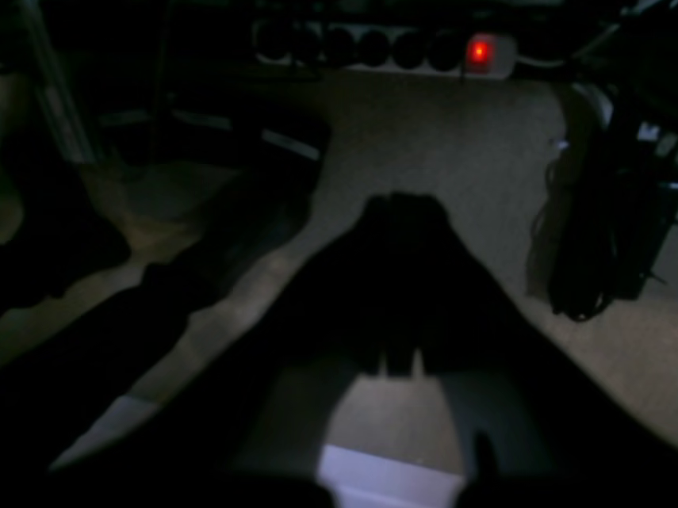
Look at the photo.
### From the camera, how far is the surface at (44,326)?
Close to 1.102 meters.

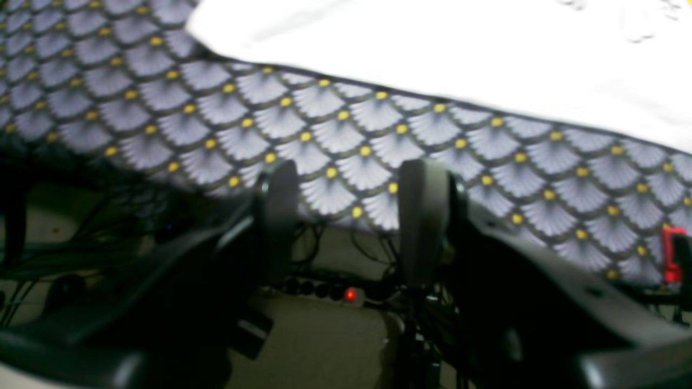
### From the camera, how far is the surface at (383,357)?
Close to 0.867 meters.

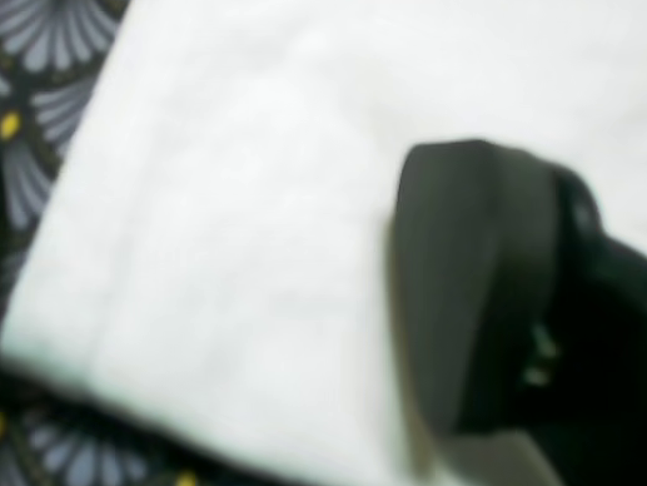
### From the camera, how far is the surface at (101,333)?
Close to 0.127 meters.

